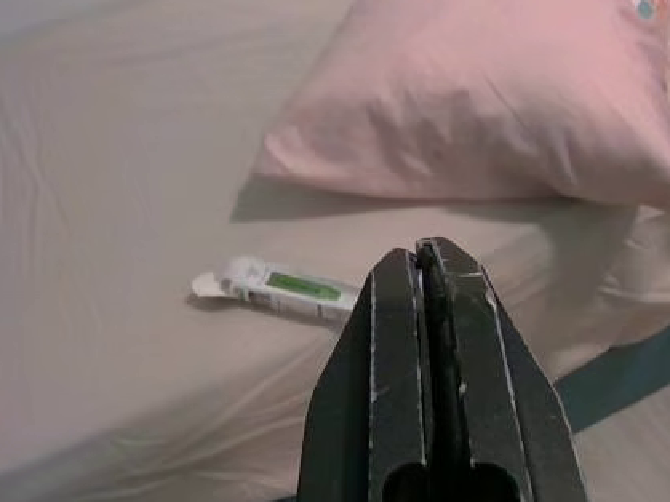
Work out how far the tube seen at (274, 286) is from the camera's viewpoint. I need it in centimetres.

65.5 centimetres

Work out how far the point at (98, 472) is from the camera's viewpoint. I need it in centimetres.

62.5 centimetres

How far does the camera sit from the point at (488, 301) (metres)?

0.084 metres

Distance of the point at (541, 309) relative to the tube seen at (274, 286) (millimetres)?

290 millimetres

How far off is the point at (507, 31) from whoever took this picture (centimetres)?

63.6 centimetres

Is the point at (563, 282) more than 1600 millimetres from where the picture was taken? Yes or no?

no

